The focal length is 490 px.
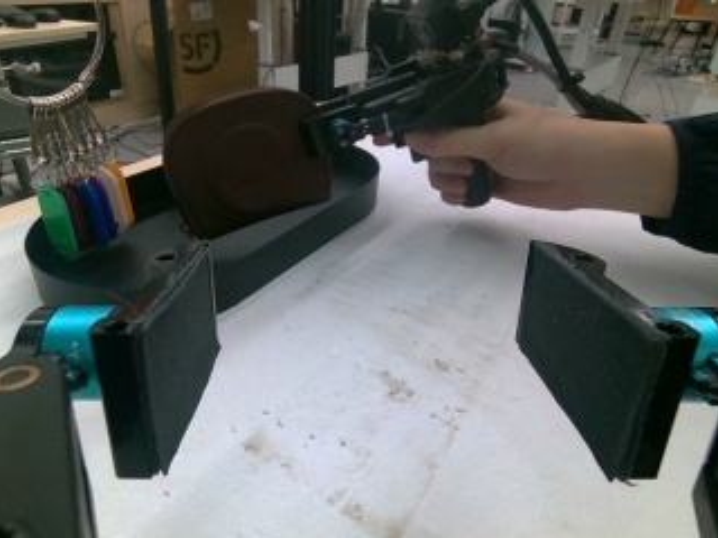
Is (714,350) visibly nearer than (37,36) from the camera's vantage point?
Yes

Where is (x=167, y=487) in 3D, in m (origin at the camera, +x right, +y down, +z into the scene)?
(-0.077, 0.088, 0.190)

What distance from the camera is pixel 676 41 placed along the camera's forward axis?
12.396ft

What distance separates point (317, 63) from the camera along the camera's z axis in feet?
4.52

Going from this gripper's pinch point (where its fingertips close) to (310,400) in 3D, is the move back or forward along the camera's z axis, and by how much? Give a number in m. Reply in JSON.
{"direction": "forward", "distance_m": 0.121}

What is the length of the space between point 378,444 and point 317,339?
0.246ft

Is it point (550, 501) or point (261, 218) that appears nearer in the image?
point (550, 501)

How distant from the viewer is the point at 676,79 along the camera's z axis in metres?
3.65

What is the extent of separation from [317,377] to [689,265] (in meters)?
0.30

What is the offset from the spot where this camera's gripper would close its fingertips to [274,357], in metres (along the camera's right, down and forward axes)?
(-0.047, 0.040, 0.144)

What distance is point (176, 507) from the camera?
0.18 meters

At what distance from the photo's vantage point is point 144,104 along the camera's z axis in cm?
260.5

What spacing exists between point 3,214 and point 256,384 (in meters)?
0.34

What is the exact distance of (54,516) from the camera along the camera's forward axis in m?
0.04

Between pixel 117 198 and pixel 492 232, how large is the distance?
0.28m

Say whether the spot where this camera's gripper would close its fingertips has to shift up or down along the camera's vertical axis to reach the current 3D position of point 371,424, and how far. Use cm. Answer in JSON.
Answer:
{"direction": "down", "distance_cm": 6.4}

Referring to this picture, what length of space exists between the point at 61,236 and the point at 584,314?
0.31 meters

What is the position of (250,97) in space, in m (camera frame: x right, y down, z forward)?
(-0.067, -0.105, 0.294)

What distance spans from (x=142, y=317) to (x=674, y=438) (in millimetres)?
250

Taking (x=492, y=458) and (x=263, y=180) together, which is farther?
(x=263, y=180)

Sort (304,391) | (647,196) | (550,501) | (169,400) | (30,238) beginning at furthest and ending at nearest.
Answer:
1. (647,196)
2. (30,238)
3. (304,391)
4. (550,501)
5. (169,400)

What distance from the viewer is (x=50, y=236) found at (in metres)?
0.30

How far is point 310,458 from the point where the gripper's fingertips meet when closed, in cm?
12.1

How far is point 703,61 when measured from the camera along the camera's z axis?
3.70 metres

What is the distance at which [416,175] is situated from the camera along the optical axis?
0.49 m

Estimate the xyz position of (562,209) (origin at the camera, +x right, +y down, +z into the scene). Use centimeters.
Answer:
(14.6, -4.3, 36.4)

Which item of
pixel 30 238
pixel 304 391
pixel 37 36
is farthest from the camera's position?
pixel 37 36
